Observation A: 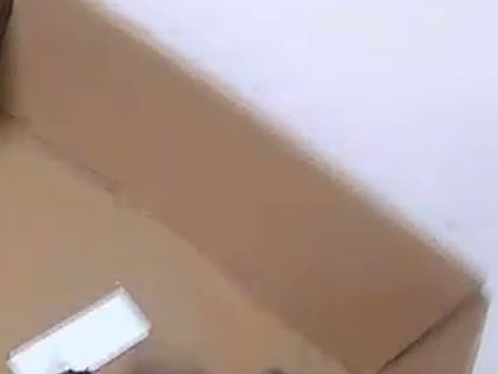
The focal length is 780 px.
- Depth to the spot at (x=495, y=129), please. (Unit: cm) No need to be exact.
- roughly 26 cm
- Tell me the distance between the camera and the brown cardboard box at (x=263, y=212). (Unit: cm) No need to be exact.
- roughly 27 cm
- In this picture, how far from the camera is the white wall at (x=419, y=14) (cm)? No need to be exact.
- roughly 25 cm
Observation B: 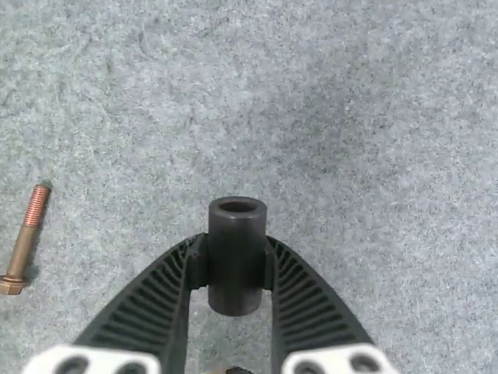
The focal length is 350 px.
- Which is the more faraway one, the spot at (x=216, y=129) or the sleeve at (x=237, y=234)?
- the spot at (x=216, y=129)
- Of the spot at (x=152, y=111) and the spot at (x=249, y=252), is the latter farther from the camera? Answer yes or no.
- no
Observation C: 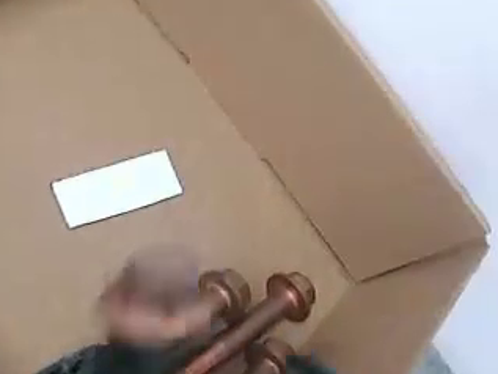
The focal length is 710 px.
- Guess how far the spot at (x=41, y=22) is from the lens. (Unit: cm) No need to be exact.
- roughly 26 cm
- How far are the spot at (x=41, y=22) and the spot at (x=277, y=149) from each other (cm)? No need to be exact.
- roughly 10 cm
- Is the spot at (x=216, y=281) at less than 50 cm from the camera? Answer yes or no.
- yes
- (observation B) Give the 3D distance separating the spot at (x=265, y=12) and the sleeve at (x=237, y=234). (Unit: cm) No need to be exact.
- roughly 21 cm
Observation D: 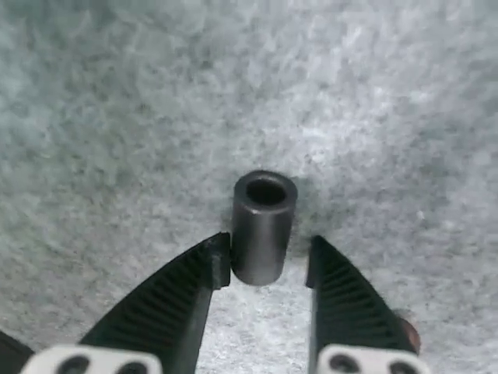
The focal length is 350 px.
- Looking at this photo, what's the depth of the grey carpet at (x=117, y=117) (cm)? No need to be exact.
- roughly 10 cm
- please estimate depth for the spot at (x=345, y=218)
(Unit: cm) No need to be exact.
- roughly 11 cm
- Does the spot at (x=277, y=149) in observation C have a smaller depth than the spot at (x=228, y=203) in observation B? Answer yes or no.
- no
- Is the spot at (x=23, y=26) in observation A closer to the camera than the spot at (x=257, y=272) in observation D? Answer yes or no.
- no
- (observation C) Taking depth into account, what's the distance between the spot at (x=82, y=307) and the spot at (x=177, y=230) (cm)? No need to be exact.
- roughly 5 cm
